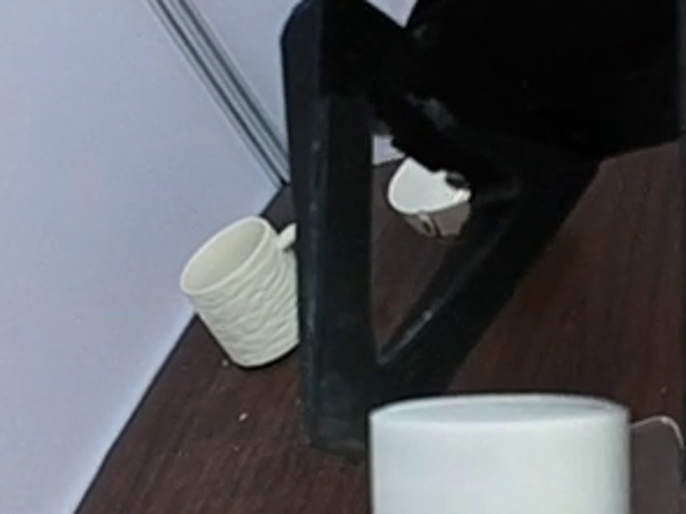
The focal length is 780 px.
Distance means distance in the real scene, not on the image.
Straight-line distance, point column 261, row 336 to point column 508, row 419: 564 mm.
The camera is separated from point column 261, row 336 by 628 mm.
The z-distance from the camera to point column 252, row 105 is 928 mm.
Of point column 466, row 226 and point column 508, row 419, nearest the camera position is point column 508, row 419.
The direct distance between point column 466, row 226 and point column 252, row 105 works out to 808 mm.
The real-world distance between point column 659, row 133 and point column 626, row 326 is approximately 346 mm.
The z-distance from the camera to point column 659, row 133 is 135 mm.
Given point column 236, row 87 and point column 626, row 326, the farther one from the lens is point column 236, row 87.
